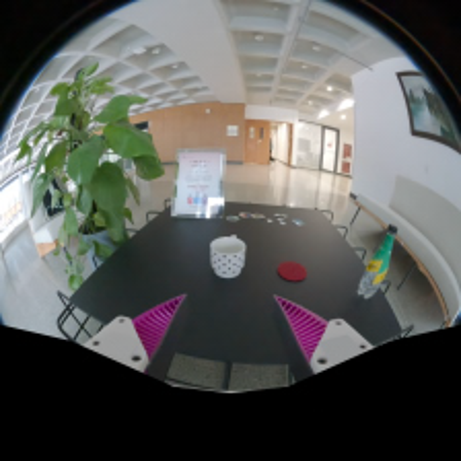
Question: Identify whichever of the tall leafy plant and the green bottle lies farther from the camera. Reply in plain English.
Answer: The tall leafy plant is farther.

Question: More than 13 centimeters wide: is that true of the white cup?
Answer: no

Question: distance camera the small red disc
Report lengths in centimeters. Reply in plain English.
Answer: Somewhere near 48.9 centimeters.

